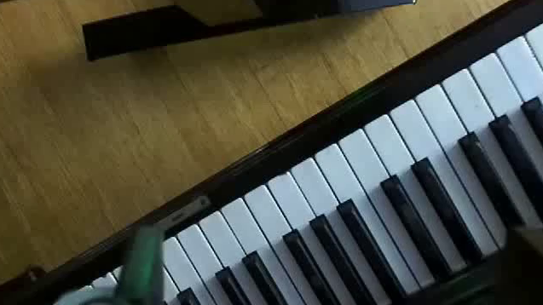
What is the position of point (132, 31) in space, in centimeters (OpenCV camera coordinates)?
(-26.2, -22.6, 116.9)

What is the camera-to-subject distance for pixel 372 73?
49.67 inches

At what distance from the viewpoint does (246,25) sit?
1.148 meters

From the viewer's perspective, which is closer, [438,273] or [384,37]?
[438,273]

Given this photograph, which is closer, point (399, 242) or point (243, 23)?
point (399, 242)

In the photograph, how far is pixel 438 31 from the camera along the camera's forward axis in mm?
1246

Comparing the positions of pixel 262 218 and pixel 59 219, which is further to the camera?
pixel 59 219

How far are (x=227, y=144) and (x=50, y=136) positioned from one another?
39.1cm

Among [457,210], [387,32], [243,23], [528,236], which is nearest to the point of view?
[528,236]

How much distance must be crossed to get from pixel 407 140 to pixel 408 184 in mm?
37

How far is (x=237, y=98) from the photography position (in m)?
1.287

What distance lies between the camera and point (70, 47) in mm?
1320

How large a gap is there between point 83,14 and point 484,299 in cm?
106.6

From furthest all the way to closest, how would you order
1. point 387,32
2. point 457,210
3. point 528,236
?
point 387,32 → point 457,210 → point 528,236

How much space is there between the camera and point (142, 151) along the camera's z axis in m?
1.310

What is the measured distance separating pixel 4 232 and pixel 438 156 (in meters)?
1.113

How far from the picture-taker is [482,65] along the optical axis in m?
0.521

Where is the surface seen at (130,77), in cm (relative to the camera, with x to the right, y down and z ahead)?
(-29.8, -15.7, 130.8)

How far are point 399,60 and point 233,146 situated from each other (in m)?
0.366

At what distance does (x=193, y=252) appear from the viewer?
552mm

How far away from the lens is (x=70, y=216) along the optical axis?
4.366 ft

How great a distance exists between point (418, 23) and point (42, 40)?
0.777 meters

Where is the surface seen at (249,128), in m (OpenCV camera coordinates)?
(-0.047, -0.049, 1.288)
